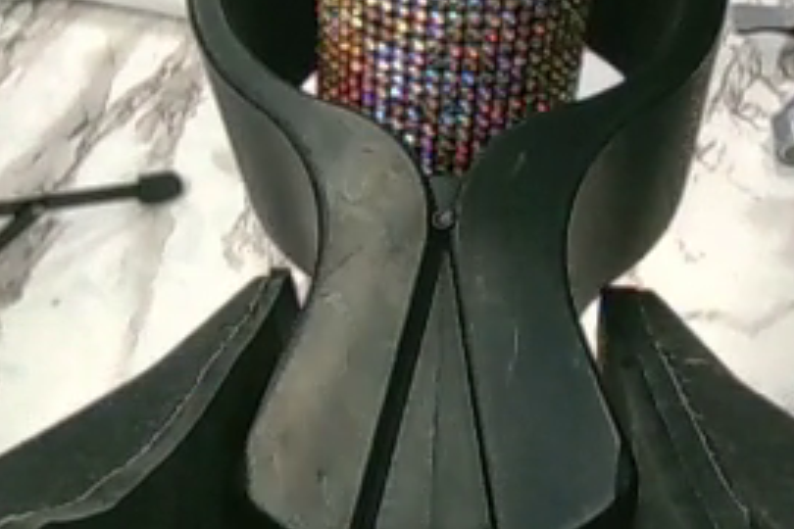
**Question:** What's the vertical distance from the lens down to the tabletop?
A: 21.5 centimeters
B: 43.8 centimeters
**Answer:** B

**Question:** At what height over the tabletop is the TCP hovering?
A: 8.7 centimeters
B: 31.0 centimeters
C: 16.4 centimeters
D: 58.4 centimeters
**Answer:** B

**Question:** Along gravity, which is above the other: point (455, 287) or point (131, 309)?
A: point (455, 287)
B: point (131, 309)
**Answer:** A

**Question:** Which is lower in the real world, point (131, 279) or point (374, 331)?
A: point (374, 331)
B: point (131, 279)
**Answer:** B

